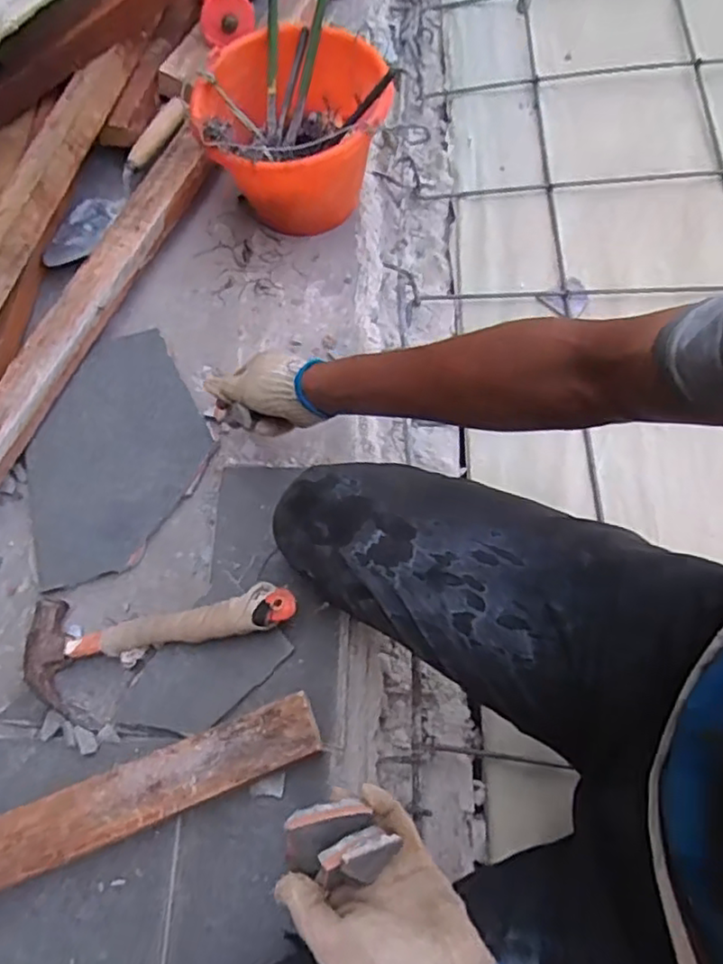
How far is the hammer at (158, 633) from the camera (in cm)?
66.7
